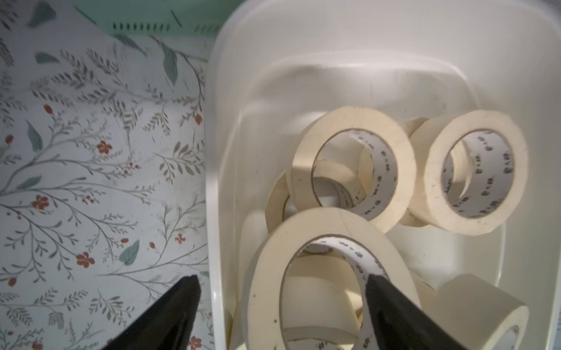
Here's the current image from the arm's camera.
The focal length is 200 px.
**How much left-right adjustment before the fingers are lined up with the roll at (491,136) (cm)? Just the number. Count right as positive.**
20.7

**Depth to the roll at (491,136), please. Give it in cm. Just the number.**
19.2

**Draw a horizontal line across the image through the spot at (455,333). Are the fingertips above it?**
yes

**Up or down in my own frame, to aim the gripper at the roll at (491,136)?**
up

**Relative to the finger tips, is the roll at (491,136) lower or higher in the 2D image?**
higher

